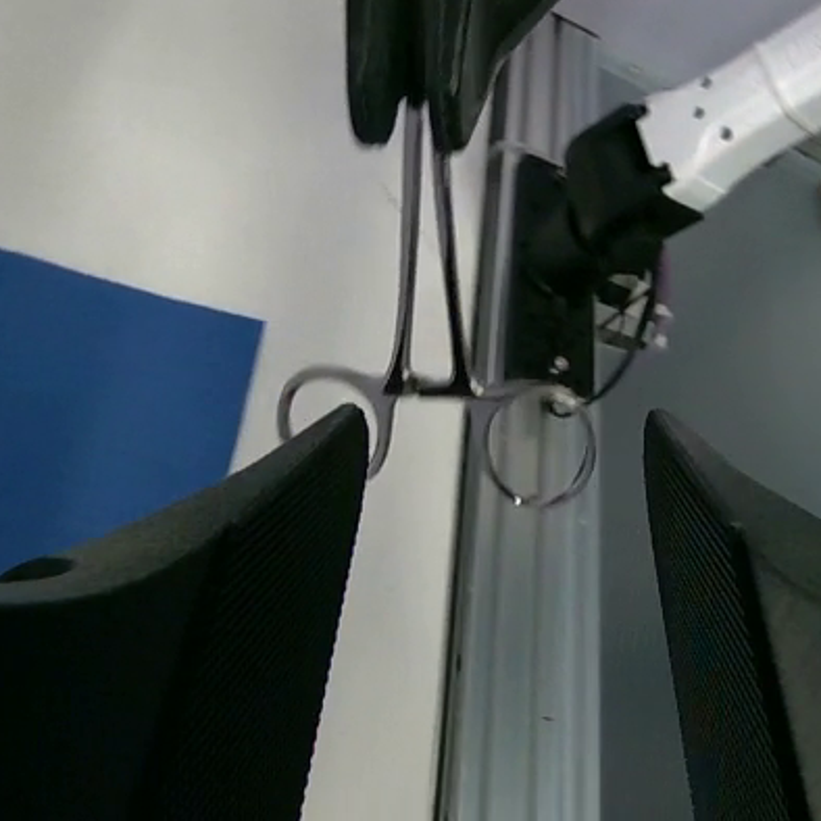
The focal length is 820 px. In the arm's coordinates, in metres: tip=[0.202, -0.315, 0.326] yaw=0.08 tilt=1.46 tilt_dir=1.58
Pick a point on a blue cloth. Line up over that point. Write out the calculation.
Blue cloth: at (53, 403)
Going straight down, the gripper lands at: (184, 667)
Offset right in the picture ≈ -0.088 m
Offset up in the picture ≈ 0.112 m
Picture right, in the arm's axes = (cos(yaw), sin(yaw)) = (cos(0.08), sin(0.08)) = (0.997, 0.080)
Picture up, in the arm's axes = (-sin(yaw), cos(yaw)) = (-0.080, 0.997)
Move = offset right * picture right + offset up * picture up = -0.088 * (0.997, 0.080) + 0.112 * (-0.080, 0.997) = (-0.097, 0.105) m
Target = tip + move = (0.202, -0.315) + (-0.097, 0.105) = (0.105, -0.210) m
Length of the move = sqrt((-0.097)^2 + 0.105^2) = 0.143 m
Lined up already (within 0.02 m)? 0.143 >= 0.02, so no
